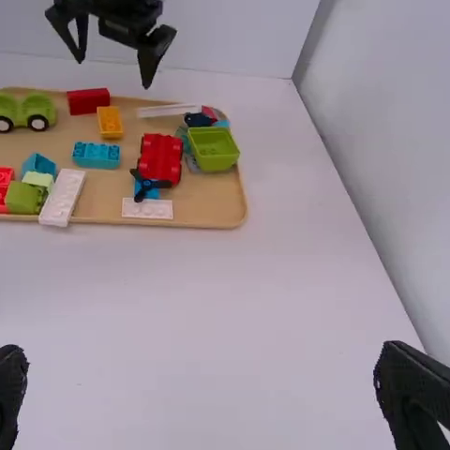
How long is the blue brick at (91, 155) in reality? Report lengths in meters. No need to be exact.
=> ~0.06 m.
Any idea how wide the blue brick at (91, 155) is? Report lengths in meters. No need to be exact.
=> ~0.03 m.
How wide is the yellow block from the gripper's point of view? Report lengths in meters. No need to be exact.
=> ~0.03 m.
What's the straight distance from the blue brick at (91, 155) over to the yellow block at (110, 119)? Report lengths in meters. No need to be exact.
=> ~0.08 m.
